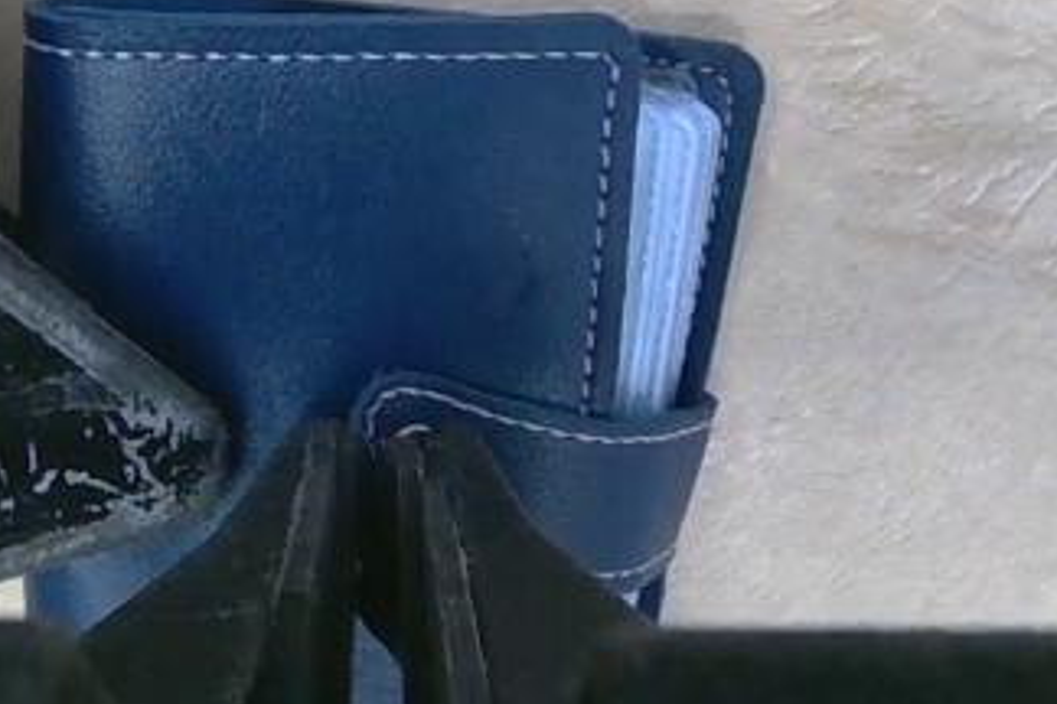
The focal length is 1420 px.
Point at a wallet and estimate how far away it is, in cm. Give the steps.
Position in the image: (386, 203)
Edge pixels: (22, 223), (716, 328)
Apparent size = sqrt((716 - 22)^2 + (328 - 223)^2) = 702 px
True size: about 7.4 cm
Depth = focal length * true size / apparent size = 1420 * 7.4 / 702 = 15.0 cm
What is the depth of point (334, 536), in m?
0.118
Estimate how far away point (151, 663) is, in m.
0.082
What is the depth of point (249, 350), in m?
0.148
